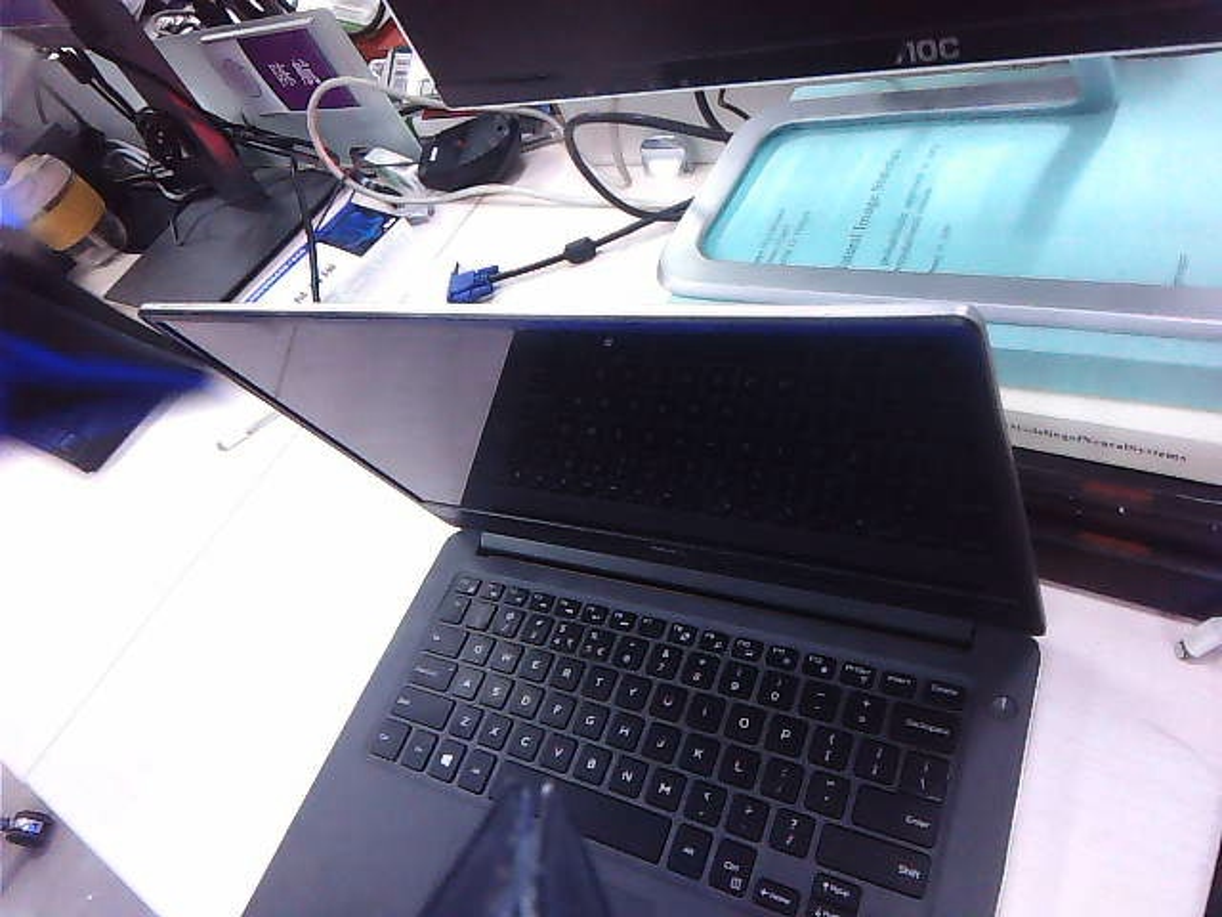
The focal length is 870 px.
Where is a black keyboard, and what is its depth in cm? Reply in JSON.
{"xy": [718, 755], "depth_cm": 37.6}
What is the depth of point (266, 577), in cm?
58.4
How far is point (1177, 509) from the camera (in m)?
0.33
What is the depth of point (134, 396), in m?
0.32
